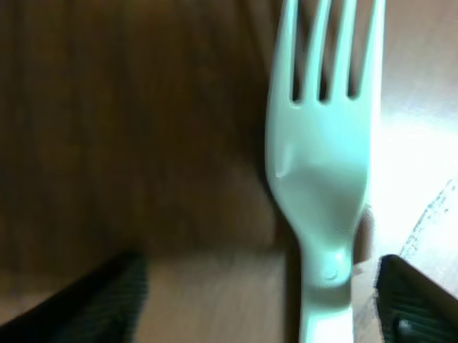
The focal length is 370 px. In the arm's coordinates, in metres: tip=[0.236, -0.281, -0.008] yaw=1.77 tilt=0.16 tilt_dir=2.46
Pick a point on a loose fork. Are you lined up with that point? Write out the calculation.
Loose fork: at (325, 170)
Spot straight below the gripper: (255, 267)
Error right in the image ≈ 0.014 m
Error up in the image ≈ 0.031 m
Image right, in the arm's axes = (cos(yaw), sin(yaw)) = (cos(1.77), sin(1.77)) = (-0.198, 0.980)
Image up, in the arm's axes = (-sin(yaw), cos(yaw)) = (-0.980, -0.198)
Move = error right · image right + error up · image up = 0.014 · (-0.198, 0.980) + 0.031 · (-0.980, -0.198) = (-0.033, 0.008) m
Target = tip + move = (0.236, -0.281) + (-0.033, 0.008) = (0.203, -0.273) m
Length of the move = √((-0.033)² + 0.008²) = 0.034 m
Lined up (within 0.02 m)? 0.034 ≥ 0.02, so no
